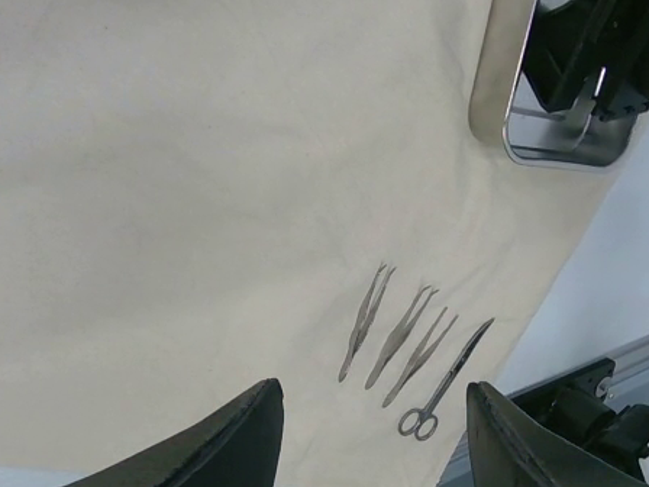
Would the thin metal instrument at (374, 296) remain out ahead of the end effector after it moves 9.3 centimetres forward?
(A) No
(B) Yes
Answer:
B
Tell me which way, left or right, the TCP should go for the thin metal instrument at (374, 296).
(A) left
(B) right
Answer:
A
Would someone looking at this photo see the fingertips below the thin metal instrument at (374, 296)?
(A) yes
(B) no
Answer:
A
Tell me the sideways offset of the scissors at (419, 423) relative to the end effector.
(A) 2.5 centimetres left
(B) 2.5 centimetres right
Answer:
B
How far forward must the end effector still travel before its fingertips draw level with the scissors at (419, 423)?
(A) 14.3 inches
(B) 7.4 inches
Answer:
B
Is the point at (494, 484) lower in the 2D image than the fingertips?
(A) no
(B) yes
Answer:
B
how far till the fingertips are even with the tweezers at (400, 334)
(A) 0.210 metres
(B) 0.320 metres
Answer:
A
